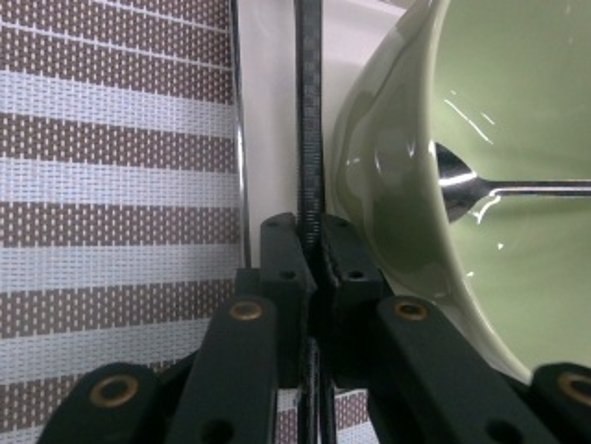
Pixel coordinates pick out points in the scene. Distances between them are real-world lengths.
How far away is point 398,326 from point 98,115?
9.5cm

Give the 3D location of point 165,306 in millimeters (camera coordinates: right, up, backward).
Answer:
(-38, -25, -115)

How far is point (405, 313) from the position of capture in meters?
0.073

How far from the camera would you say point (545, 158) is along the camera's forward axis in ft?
0.538

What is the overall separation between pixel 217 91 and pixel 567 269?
0.459ft

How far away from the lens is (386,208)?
3.71 inches

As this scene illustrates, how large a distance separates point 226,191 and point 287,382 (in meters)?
0.066

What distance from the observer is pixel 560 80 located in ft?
0.487

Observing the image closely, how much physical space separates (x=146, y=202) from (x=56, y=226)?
0.97 inches

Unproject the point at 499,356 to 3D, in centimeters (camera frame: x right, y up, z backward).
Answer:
(3.6, -2.4, -7.3)

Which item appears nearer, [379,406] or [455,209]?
[379,406]

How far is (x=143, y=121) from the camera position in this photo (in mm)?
114

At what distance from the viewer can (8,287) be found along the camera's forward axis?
94 millimetres

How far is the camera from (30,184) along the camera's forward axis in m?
0.098

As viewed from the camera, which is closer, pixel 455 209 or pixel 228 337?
pixel 228 337

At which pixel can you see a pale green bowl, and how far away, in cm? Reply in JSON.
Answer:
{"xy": [538, 167], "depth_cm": 16.6}

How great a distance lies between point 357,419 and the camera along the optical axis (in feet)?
0.482

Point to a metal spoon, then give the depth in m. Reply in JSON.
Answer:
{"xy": [519, 189], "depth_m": 0.146}

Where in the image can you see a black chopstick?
(309, 111)

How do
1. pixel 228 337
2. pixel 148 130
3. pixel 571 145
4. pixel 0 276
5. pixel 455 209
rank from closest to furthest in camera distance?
pixel 228 337 → pixel 0 276 → pixel 148 130 → pixel 455 209 → pixel 571 145
